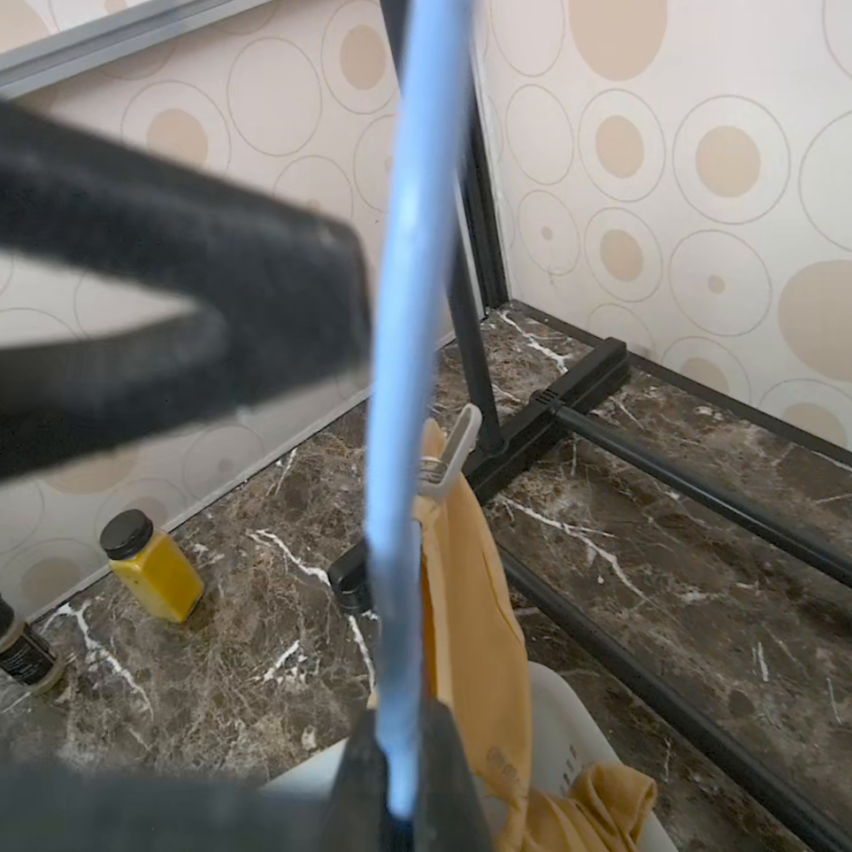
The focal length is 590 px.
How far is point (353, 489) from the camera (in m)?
0.63
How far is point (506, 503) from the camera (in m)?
0.57
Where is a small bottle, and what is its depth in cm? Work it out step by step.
Position in the image: (149, 563)
Edge pixels: (111, 520), (191, 611)
Span in the image = √((191 − 111)² + (611 − 520)²) = 121 px
Real span ≈ 11.3 cm
Distance = focal length × real span / span in the image = 590 × 11.3 / 121 = 55.1 cm
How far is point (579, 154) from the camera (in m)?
0.63
